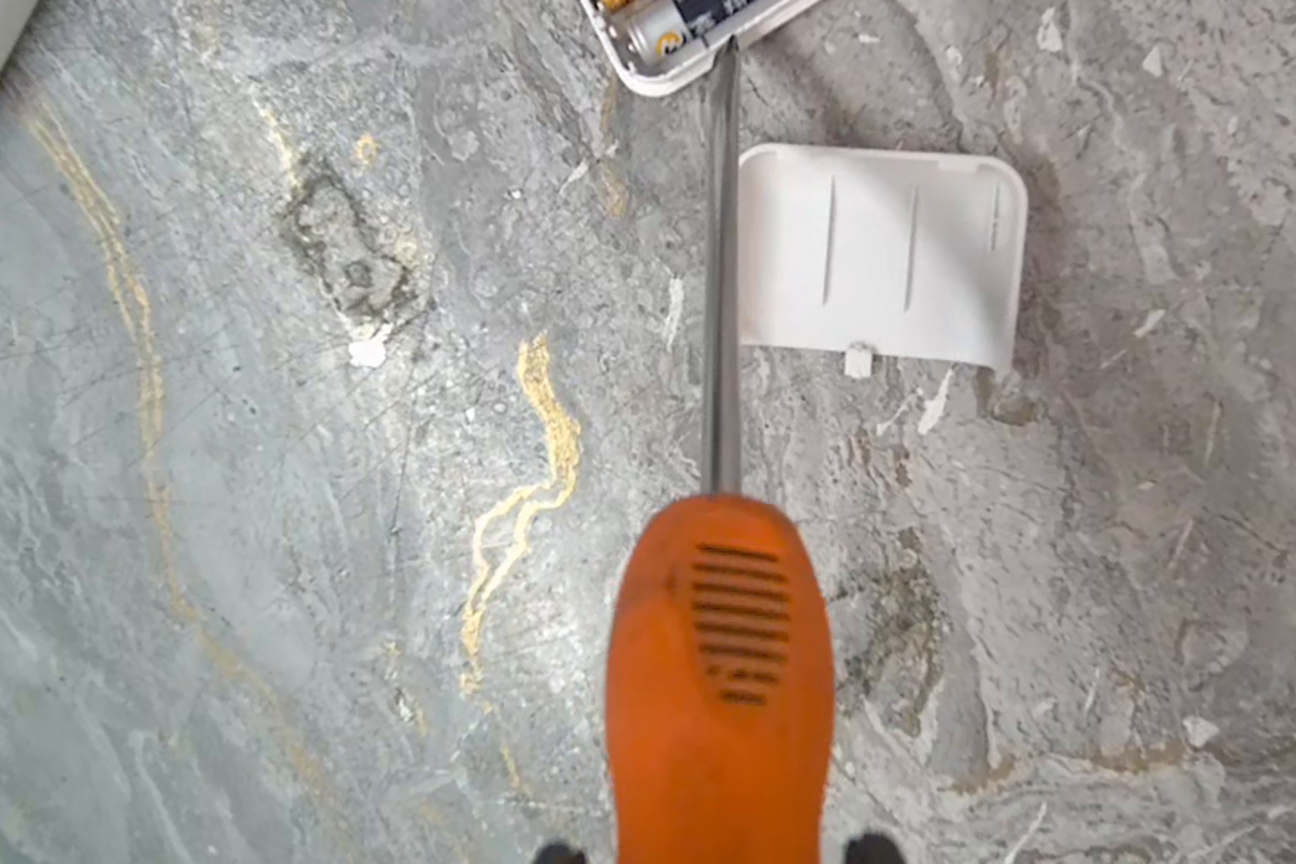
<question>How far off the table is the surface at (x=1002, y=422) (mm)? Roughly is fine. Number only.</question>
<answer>0</answer>
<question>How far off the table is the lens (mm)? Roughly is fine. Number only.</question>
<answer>196</answer>
